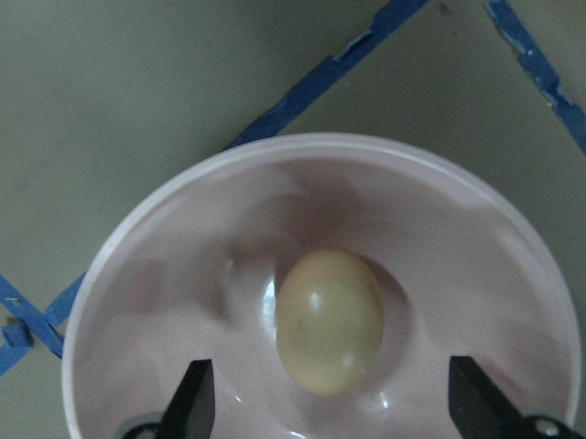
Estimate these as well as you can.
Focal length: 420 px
- depth gap pixel [6, 133] vs the brown egg at [330, 320]: 2.6 centimeters.
- depth gap pixel [236, 277] vs the pink bowl at [182, 229]: 3.9 centimeters.
- depth gap pixel [77, 215] vs pixel [83, 332]: 6.2 centimeters.
- lens-to-pixel [243, 282] distance: 17.6 centimeters.
- pixel [208, 19] depth (from camera): 16.8 centimeters.
- range to pixel [298, 23]: 16.9 centimeters.
- the pink bowl at [182, 229] → the brown egg at [330, 320] length: 5.9 centimeters.
